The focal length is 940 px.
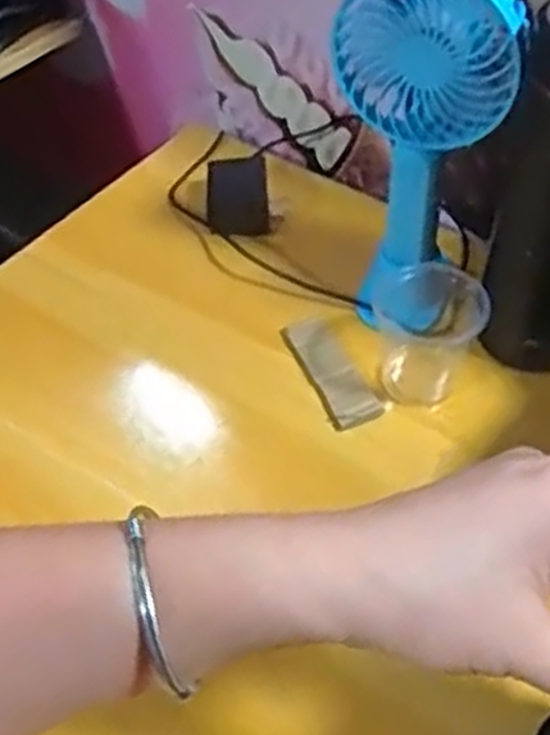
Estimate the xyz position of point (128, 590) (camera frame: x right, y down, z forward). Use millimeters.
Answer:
(-42, 65, 274)

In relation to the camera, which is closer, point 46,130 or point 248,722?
point 248,722

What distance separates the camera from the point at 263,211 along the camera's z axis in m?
0.670

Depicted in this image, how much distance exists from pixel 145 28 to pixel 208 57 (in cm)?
8.7

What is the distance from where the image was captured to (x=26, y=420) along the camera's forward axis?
0.622 metres

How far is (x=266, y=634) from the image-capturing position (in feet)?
0.901

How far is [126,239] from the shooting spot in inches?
25.94

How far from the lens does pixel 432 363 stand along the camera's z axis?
1.809ft

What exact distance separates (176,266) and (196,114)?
0.207m

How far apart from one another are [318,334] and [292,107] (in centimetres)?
23.6

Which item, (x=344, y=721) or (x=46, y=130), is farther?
(x=46, y=130)

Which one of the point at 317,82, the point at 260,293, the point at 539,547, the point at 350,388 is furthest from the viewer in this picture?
the point at 317,82

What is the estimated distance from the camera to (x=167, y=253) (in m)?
0.651

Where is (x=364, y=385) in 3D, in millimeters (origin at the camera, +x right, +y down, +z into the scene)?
(55, 11, 566)

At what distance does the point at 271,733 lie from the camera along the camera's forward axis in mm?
420

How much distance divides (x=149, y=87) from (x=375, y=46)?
0.384 m

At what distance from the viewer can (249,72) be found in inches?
29.20

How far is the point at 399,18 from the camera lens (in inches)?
19.83

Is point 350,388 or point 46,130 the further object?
point 46,130

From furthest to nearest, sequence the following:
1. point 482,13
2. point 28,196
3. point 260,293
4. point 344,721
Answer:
point 28,196 > point 260,293 > point 482,13 > point 344,721

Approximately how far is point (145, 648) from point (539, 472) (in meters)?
0.127

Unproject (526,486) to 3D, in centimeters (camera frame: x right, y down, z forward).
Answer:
(7.4, 3.5, 27.2)

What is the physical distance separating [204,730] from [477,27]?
0.373 metres
